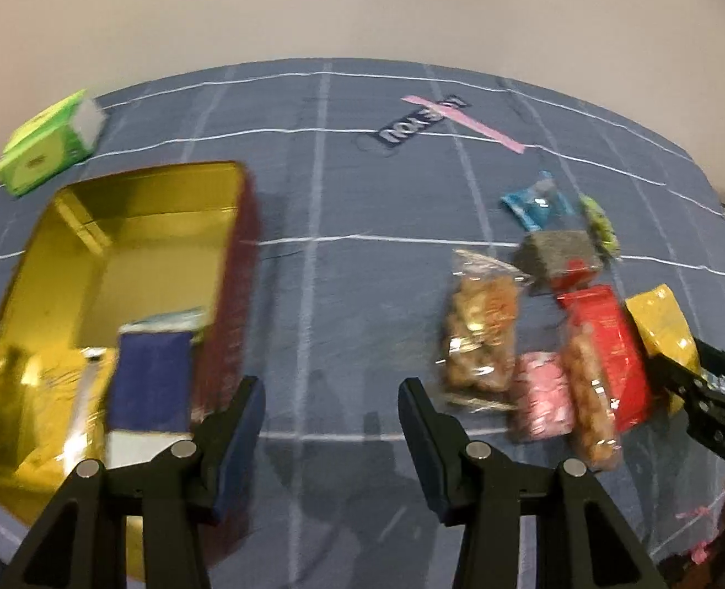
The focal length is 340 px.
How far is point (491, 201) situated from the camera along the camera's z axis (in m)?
0.249

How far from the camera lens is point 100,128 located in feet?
0.936

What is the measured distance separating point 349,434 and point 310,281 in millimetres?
94

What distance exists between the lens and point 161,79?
339 millimetres

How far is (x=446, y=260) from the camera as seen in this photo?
0.220m

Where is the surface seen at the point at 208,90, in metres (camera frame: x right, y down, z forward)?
(-0.176, -0.243, 0.316)

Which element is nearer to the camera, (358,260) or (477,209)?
(358,260)

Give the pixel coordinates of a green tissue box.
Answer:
(50, 145)

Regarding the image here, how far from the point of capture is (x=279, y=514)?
142 millimetres

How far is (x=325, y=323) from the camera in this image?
194 millimetres

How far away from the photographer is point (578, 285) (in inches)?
8.13

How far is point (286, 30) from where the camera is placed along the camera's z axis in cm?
31.9

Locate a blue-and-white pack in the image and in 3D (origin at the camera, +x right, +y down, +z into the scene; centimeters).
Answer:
(149, 393), at (-11.2, 5.3, 14.9)

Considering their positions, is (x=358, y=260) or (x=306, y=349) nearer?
(x=306, y=349)

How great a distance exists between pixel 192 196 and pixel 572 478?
0.254 meters

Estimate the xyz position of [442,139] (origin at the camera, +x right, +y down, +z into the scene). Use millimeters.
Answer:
(76, -141, 282)

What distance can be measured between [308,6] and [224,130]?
0.671 ft

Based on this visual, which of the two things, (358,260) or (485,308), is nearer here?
(485,308)

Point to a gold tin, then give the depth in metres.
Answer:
(78,266), 0.198 metres

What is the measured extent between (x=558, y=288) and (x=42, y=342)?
374mm
